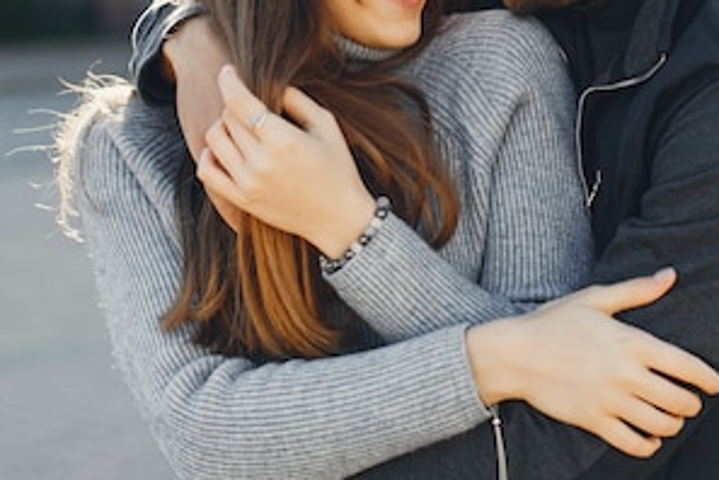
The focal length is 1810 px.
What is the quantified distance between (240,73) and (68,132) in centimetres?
32

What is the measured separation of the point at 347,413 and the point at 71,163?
516 millimetres

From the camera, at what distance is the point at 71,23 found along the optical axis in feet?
96.2

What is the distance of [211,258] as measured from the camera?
199 cm

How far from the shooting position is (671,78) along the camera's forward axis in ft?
5.93

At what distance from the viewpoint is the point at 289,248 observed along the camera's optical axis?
196 centimetres

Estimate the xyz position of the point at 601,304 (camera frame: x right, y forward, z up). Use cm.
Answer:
(24, 180, -6)

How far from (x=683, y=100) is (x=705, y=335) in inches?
9.3

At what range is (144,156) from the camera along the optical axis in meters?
2.09

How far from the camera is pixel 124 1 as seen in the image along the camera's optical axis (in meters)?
30.5

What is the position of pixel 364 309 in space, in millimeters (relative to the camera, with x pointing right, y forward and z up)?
(5, 1908, -72)

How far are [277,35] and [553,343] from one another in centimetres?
47

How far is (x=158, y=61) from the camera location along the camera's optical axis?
7.13 feet

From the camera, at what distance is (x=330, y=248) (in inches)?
74.6

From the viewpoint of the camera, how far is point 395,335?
1920 millimetres

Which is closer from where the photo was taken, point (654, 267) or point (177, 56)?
point (654, 267)

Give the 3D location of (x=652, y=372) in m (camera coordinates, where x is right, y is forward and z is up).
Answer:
(0.29, 1.79, -0.13)

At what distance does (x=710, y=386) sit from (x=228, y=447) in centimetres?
50

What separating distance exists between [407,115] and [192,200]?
0.28 meters
